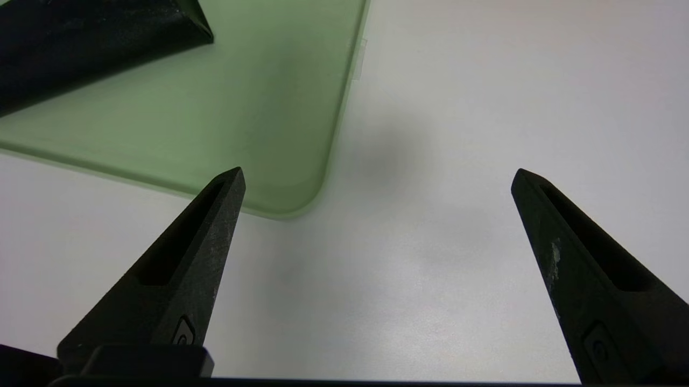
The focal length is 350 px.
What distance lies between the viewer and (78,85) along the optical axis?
0.250 metres

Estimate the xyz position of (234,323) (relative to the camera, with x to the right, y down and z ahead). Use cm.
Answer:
(-8.2, 9.4, 25.4)

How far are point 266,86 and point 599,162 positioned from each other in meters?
0.247

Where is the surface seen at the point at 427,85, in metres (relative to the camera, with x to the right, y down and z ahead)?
(0.058, -0.080, 0.254)

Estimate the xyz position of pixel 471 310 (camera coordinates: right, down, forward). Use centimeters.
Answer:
(8.8, 8.2, 24.7)

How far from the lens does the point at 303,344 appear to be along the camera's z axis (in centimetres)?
25.2

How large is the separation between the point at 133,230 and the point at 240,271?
87 mm

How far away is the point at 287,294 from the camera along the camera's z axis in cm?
25.3

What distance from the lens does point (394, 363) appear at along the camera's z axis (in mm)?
248

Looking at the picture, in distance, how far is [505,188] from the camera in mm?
249

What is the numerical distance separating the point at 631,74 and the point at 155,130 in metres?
0.349

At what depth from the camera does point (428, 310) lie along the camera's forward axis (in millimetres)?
248

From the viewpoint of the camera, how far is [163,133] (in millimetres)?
259

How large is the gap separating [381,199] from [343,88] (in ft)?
0.280

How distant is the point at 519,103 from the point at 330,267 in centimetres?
18.1

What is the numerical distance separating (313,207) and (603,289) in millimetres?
201

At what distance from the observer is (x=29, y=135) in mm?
263

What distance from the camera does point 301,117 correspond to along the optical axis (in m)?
0.255
